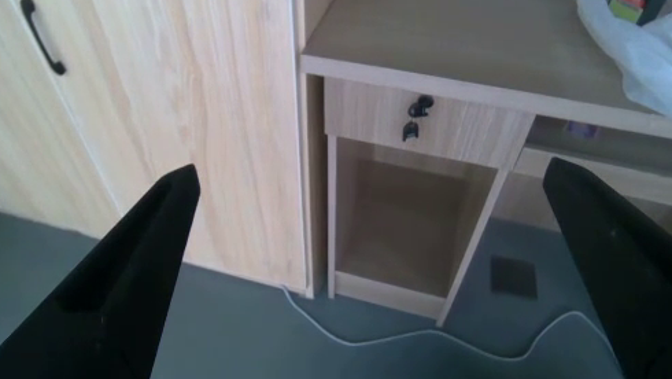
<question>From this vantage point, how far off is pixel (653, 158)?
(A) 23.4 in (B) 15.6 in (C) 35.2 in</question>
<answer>A</answer>
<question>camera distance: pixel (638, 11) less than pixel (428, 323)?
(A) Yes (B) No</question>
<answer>A</answer>
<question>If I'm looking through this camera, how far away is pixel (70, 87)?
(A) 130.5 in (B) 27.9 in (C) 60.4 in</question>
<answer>B</answer>
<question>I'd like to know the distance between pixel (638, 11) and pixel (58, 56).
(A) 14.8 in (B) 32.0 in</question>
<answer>B</answer>
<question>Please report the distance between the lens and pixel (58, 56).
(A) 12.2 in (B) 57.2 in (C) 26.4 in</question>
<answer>C</answer>
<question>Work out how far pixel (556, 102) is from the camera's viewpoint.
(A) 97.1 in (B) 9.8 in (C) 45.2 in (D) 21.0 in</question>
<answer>D</answer>
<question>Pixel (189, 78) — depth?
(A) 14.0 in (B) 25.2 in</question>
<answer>B</answer>
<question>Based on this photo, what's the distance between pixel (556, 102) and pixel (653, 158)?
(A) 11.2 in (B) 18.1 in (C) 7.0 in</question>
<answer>C</answer>
